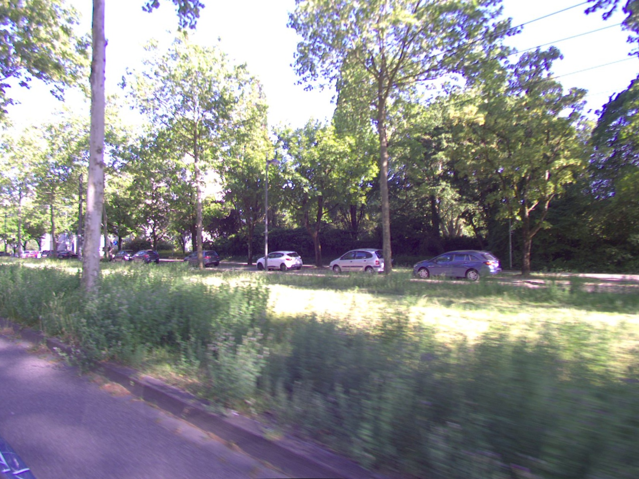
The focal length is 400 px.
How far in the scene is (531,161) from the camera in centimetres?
2168

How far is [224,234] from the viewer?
202ft

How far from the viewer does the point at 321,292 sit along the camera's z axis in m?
12.8

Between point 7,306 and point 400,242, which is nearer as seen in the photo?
point 7,306

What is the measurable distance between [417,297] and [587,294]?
4.31 meters

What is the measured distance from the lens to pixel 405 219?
131 ft

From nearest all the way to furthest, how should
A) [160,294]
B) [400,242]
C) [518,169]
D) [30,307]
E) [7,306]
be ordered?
[30,307]
[7,306]
[160,294]
[518,169]
[400,242]

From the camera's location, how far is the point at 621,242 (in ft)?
85.0

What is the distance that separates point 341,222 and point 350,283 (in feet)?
116

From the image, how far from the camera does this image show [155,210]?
4762 centimetres

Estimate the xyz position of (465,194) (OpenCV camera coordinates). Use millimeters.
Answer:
(11658, -3506, 32212)

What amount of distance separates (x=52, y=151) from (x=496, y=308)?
3632cm

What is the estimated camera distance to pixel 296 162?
33180 mm

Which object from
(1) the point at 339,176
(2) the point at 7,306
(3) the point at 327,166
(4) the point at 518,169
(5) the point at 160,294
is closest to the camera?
(2) the point at 7,306

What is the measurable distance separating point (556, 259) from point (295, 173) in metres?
18.2

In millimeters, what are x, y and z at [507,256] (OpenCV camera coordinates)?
(13682, 1179, 29678)

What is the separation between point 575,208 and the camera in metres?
26.5

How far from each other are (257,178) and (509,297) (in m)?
29.0

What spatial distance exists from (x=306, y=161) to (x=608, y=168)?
21.0m

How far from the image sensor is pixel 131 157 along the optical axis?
3278 centimetres

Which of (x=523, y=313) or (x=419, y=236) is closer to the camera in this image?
(x=523, y=313)

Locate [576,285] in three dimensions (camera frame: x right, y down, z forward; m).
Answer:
(7.47, 1.30, 11.91)
